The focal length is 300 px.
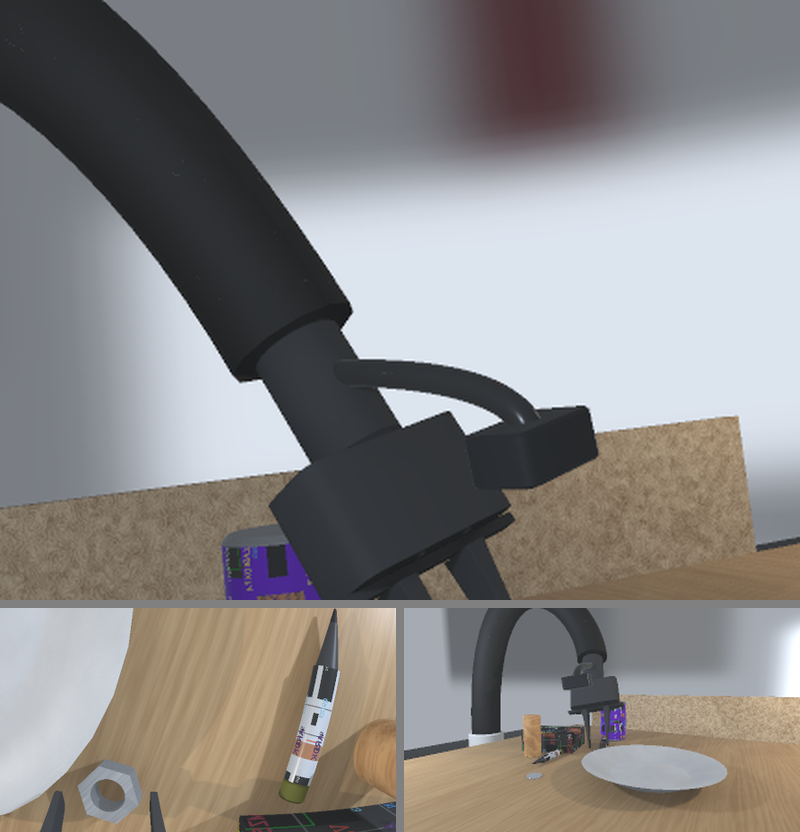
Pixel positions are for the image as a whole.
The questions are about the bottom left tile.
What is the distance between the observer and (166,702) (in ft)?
0.461

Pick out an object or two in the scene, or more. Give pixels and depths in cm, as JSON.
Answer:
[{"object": "marker", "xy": [314, 719], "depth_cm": 13.3}, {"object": "nut", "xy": [103, 804], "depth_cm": 13.7}]

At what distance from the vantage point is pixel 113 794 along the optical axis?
145mm

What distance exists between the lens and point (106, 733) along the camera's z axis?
0.141 m

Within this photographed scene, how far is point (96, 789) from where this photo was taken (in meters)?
0.140

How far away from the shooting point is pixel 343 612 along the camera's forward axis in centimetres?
14.1

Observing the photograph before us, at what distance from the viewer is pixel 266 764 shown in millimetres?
147

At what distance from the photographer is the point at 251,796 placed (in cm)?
14.9
